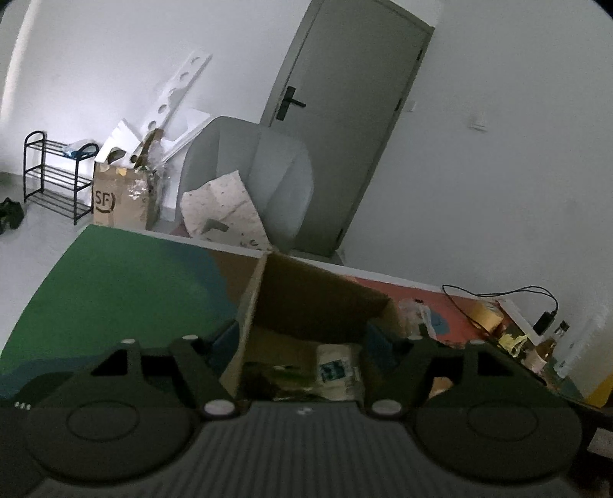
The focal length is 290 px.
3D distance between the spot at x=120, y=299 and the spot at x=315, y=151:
1.80 m.
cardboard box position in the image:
x=318, y=303
